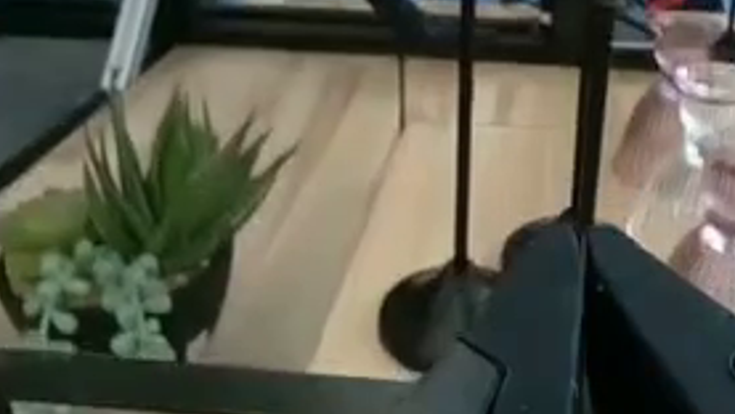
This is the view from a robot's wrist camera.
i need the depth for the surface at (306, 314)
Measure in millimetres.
466
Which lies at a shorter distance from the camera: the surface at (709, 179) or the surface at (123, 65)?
surface at (709, 179)
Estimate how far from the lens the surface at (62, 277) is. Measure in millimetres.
381
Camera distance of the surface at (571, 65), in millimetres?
763
